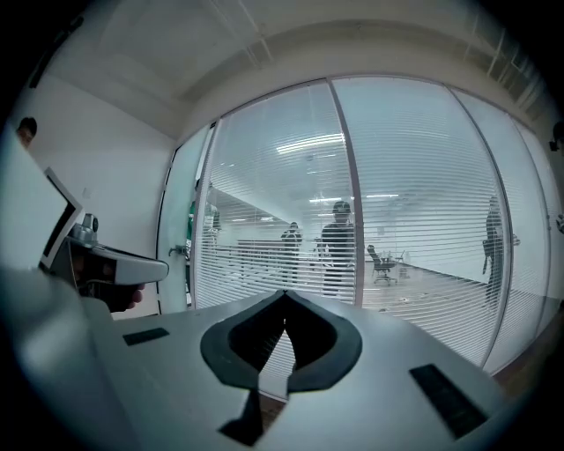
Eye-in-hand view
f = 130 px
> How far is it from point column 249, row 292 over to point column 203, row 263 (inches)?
Close to 16.6 inches.
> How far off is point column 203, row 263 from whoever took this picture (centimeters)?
81.9 centimeters, roughly.
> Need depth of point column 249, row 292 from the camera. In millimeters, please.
Depth: 648 millimeters.
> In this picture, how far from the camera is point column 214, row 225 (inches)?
About 32.2 inches from the camera.
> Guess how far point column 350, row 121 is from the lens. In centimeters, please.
Depth: 57.3 centimeters.
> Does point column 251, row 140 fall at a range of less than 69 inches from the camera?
Yes
